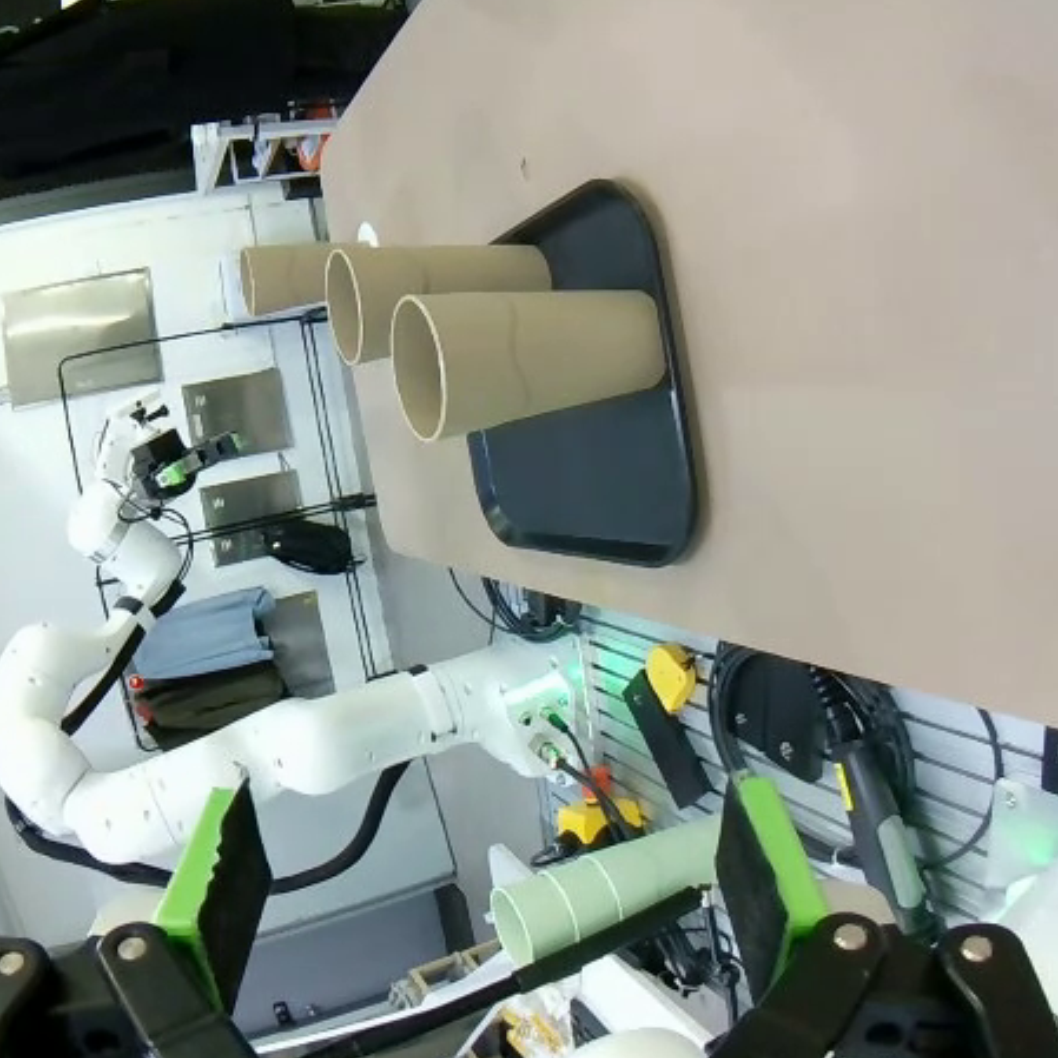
(1) Longest visible extent of the cup at 481,364?
Solution: approximately 0.169 meters
(2) Width of the cup at 481,364 greater than 0.029 meters? (yes/no)
Solution: yes
(3) Compute the norm of the vector from the cup at 481,364 to the black tray at 592,481.
Solution: approximately 0.214 meters
(4) Which is further into the scene, the black tray at 592,481 or the cup at 481,364?
Solution: the black tray
